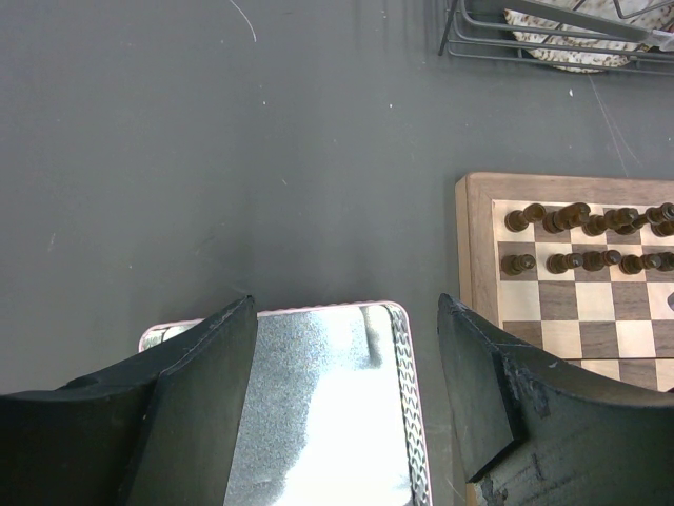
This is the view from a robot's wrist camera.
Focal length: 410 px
**From the fingertips, how far forward (along the gripper axis) is the board seen at (605, 320)?
A: 3.8 centimetres
B: 39.0 centimetres
C: 17.9 centimetres
D: 8.2 centimetres**
D: 8.2 centimetres

**What left-right shift would put the TCP in line with the board seen at (605, 320)?
A: left 19.9 centimetres
B: right 19.9 centimetres**
B: right 19.9 centimetres

